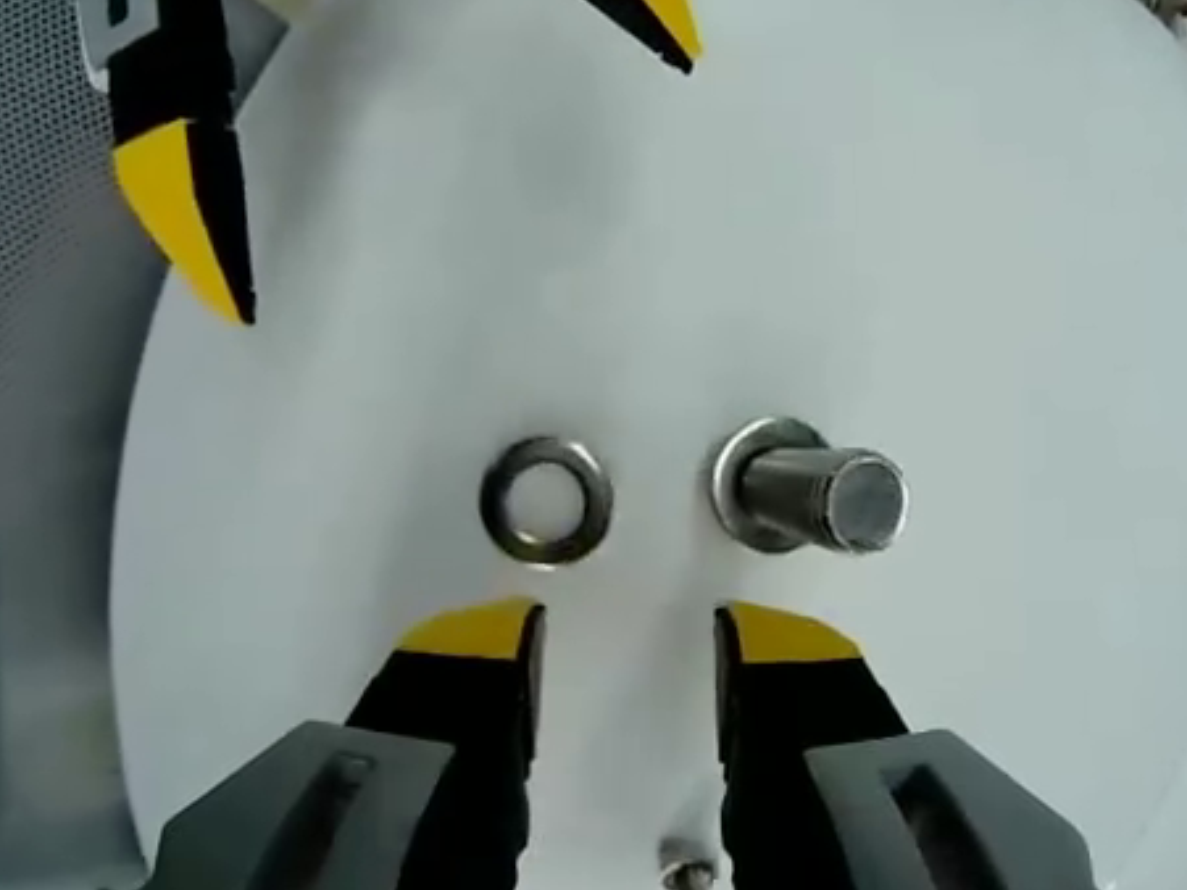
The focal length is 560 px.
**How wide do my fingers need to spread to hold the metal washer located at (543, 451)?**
about 3.6 centimeters

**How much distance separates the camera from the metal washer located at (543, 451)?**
about 15.0 centimeters

